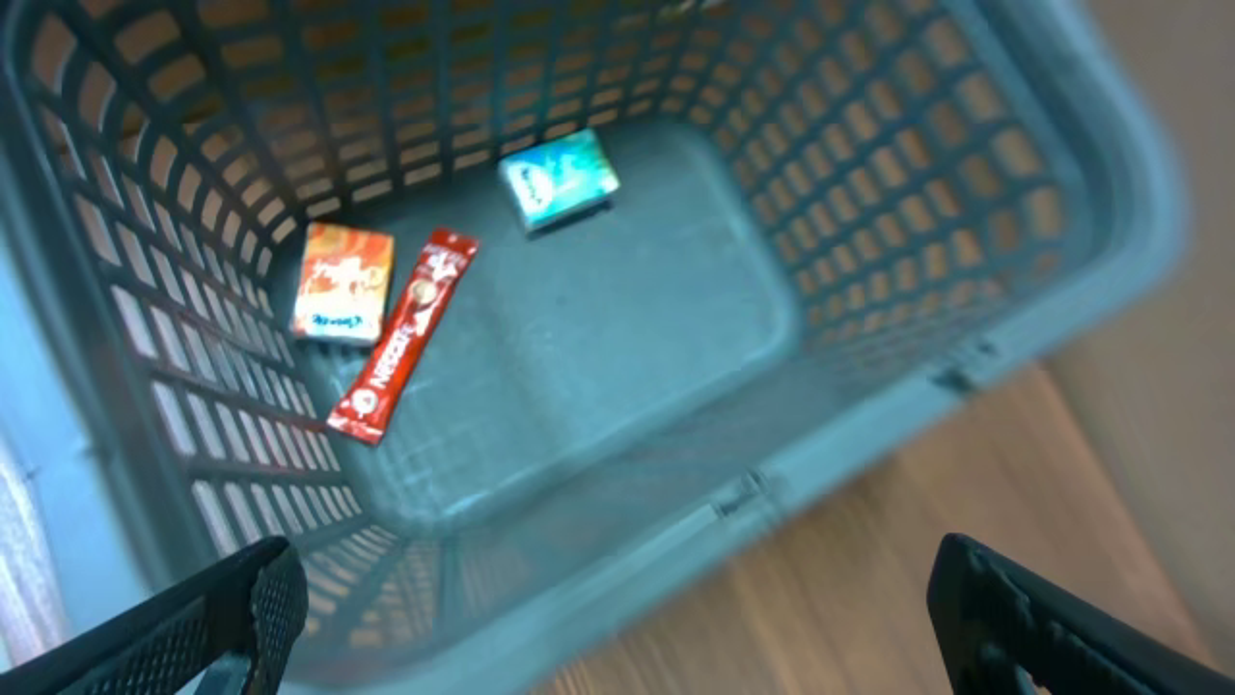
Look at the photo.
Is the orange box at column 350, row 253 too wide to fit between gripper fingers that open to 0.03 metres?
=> yes
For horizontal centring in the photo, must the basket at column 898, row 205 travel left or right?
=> left
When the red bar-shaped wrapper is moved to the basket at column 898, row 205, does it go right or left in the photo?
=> right
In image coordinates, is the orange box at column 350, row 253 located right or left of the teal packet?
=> left
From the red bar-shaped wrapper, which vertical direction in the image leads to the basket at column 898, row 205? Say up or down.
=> up
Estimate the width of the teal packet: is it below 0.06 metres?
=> no
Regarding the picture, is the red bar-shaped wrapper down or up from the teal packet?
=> down
